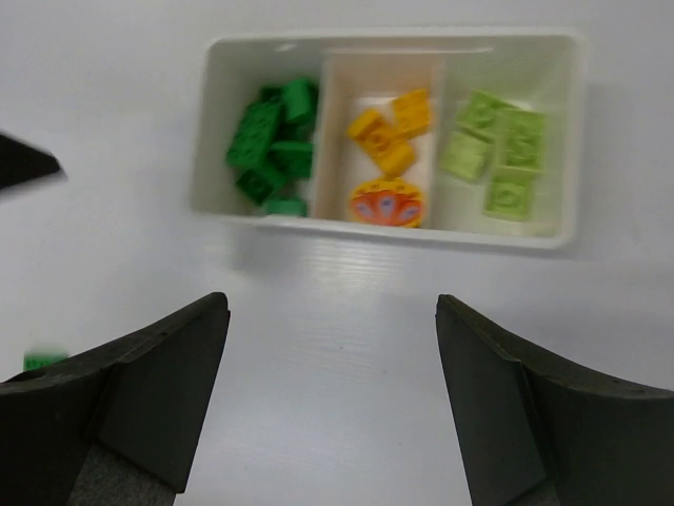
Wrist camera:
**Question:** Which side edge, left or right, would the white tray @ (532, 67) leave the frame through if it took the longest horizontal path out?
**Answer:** Left

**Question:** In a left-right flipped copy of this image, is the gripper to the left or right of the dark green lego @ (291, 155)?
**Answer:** Left

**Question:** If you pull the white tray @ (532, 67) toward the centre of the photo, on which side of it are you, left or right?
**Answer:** Left

